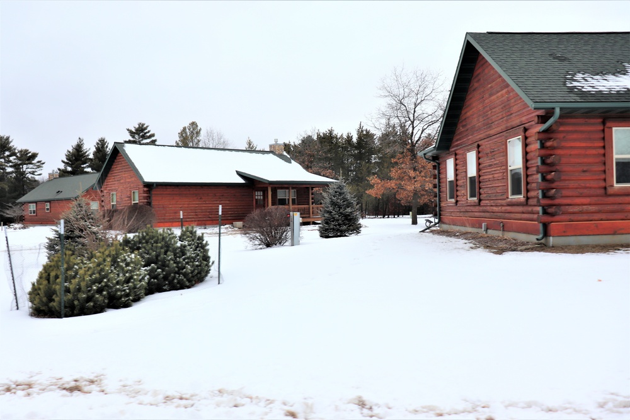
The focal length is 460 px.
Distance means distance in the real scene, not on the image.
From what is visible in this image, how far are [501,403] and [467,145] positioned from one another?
12959 mm

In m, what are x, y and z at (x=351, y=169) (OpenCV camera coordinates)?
(4.36, -4.81, 55.47)

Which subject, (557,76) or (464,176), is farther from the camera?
(464,176)

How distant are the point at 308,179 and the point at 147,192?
1026cm

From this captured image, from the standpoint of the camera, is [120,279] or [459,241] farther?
[459,241]

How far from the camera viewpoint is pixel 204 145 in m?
63.4

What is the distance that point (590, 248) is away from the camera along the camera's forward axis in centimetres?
1024

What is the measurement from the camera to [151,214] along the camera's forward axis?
81.7ft

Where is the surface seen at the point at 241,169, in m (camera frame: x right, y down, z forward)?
(-5.16, -2.81, 32.41)

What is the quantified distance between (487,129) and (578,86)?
127 inches

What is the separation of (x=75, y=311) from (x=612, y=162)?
38.0ft

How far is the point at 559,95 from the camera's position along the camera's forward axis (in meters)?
10.5

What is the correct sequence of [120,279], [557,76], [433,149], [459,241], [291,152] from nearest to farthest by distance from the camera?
[120,279] → [557,76] → [459,241] → [433,149] → [291,152]

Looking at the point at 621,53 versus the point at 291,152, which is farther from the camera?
the point at 291,152

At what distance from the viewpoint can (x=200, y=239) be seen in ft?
33.8

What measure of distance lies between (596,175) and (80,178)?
44.3 metres

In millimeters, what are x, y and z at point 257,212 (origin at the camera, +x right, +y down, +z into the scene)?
(-2035, 101, 16469)

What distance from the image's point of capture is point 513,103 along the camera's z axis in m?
12.2

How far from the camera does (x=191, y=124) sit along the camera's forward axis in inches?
2392

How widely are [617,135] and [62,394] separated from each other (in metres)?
11.9

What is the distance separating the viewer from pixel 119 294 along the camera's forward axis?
25.6 ft

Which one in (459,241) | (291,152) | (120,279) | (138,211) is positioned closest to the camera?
(120,279)

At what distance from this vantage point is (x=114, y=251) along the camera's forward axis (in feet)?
28.0
